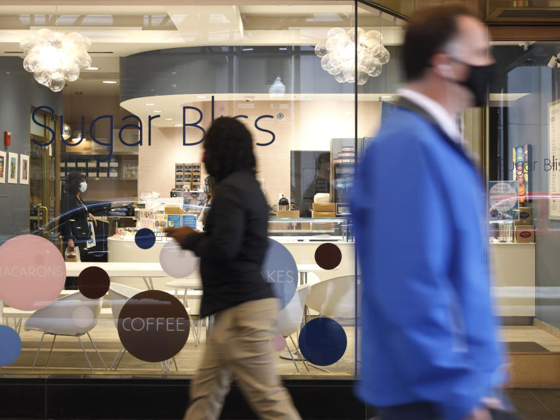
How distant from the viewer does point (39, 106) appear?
3451mm

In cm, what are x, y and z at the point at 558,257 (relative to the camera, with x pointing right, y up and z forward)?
(183, -31, 392)

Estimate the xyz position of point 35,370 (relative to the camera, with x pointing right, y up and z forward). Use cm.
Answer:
(-141, -92, 347)

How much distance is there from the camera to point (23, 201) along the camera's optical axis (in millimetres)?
3454

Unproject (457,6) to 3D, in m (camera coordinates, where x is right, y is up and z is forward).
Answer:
(0.33, 0.38, 1.12)

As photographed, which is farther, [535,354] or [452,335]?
[535,354]

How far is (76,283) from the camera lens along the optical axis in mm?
3449

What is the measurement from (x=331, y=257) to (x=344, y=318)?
1.16 ft

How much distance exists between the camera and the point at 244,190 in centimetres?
210

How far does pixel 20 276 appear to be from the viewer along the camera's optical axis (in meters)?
3.45

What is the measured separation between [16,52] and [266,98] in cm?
147

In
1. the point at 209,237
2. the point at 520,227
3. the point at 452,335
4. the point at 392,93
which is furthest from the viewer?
the point at 520,227

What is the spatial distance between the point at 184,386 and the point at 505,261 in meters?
2.19

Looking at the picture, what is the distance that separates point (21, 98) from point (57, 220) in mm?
734

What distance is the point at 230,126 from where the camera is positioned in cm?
219

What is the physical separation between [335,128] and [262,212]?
4.42 ft

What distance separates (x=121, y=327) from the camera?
3445 millimetres

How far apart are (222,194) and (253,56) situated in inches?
62.7

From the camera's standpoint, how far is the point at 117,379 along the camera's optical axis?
3413mm

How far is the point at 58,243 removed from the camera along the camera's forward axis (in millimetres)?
3453

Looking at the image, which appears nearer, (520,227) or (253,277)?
(253,277)

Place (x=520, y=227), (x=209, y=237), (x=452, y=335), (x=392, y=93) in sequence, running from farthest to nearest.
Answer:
(x=520, y=227)
(x=392, y=93)
(x=209, y=237)
(x=452, y=335)

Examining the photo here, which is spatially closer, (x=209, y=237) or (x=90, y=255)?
(x=209, y=237)
